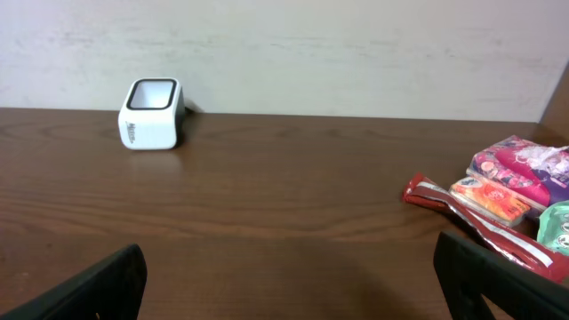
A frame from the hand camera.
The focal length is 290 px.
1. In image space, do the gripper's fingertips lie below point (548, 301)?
no
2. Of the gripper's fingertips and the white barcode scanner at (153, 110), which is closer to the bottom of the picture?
the gripper's fingertips
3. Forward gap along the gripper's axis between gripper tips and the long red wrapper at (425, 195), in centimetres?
approx. 23.8 cm
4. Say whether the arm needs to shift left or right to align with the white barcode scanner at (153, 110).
left
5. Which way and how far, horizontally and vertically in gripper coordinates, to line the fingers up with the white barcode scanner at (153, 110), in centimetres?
20.6 cm to the left / 4.8 cm down
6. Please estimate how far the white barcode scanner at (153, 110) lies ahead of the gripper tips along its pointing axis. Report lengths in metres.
approx. 0.371 m
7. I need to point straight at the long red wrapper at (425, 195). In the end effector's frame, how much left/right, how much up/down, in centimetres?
17.8 cm to the right / 11.9 cm down
